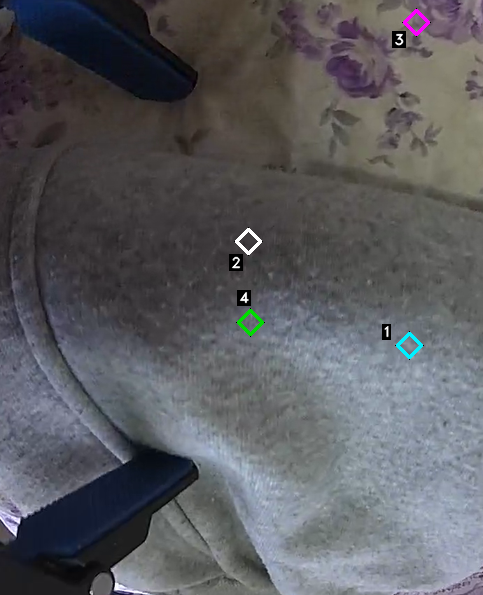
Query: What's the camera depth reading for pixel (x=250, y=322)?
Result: 7cm.
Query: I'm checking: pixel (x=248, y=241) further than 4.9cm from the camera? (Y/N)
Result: Y
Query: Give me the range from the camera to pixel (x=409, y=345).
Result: About 7cm.
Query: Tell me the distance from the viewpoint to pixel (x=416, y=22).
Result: 9cm or so.
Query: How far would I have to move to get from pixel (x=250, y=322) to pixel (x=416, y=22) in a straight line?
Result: About 9cm apart.
